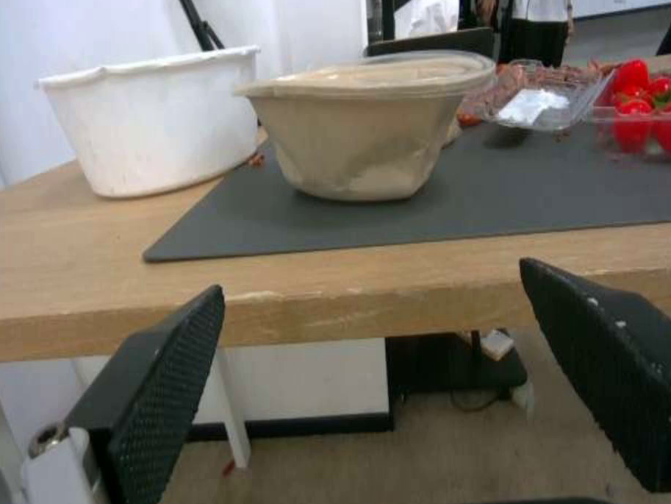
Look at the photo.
Q: What's the extra depth of the beige bowl @ [369, 125] beyond pixel [603, 373]? Report lengths in cm. Roughly is fine. Return JSON.
A: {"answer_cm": 14}
Q: How much distance separates the camera from pixel [195, 165]? Report lengths in cm. Roughly is fine. Return JSON.
A: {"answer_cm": 36}
Q: What distance is pixel [181, 126] from the camera at? Report lengths in cm. Roughly is fine. Return JSON.
A: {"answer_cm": 34}
Q: Which of the two, pixel [356, 354] or pixel [425, 99], is further from the camera? Return JSON.
A: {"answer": "pixel [356, 354]"}
Q: Say the depth of pixel [655, 335]. Report lengths in cm. Roughly is fine. Return JSON.
A: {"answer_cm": 8}
Q: distance from camera to pixel [239, 337]? Report lengths in cm. Roughly is fine. Return JSON.
A: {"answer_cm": 19}
Q: how far between the beige bowl @ [369, 125] and pixel [181, 126]
Report lengths in cm. Roughly is fine. Return JSON.
A: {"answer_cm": 21}
